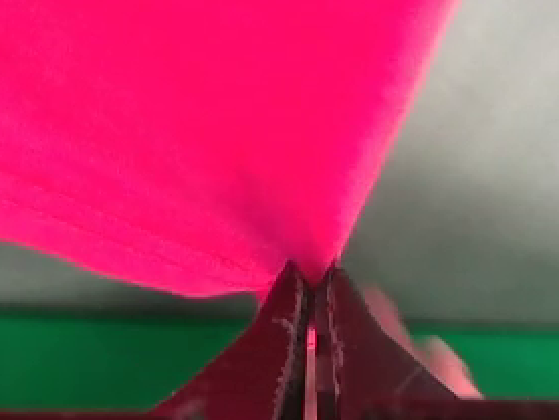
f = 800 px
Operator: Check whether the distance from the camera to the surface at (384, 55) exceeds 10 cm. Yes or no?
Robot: Yes
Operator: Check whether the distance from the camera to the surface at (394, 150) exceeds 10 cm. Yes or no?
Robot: Yes
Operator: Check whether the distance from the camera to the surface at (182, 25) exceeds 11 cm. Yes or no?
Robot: Yes
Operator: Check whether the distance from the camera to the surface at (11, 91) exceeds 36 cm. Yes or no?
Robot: No
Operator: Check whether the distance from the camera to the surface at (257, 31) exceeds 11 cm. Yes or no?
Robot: Yes
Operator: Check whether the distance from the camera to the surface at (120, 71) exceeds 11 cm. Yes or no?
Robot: Yes
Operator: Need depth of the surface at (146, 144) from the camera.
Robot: Approximately 17.6 cm
